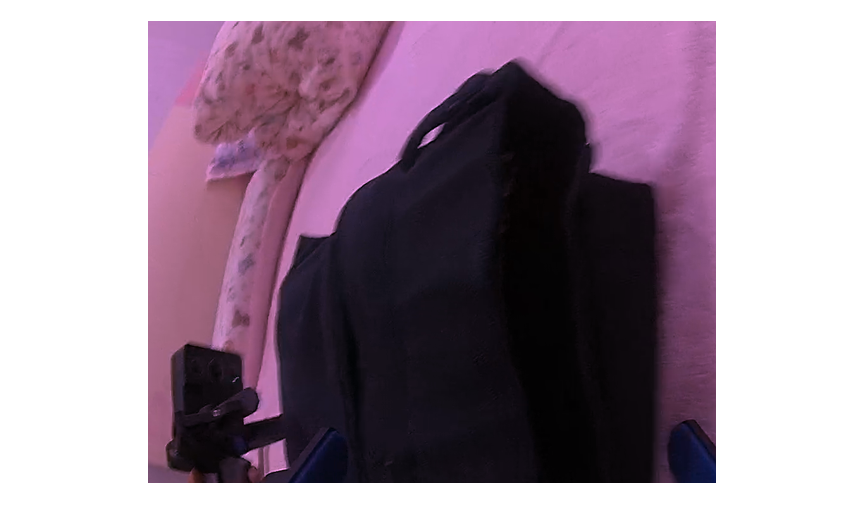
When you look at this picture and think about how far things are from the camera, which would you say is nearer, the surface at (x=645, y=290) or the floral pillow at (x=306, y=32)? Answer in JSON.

{"result": "surface at (x=645, y=290)"}

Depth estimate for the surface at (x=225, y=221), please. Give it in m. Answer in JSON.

{"result_m": 1.201}

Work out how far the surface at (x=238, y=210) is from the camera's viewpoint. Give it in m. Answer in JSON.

{"result_m": 1.228}

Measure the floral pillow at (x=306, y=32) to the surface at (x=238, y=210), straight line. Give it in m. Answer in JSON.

{"result_m": 0.803}

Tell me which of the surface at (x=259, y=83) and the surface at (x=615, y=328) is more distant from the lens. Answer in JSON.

{"result": "surface at (x=259, y=83)"}

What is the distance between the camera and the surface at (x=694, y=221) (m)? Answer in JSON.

{"result_m": 0.104}

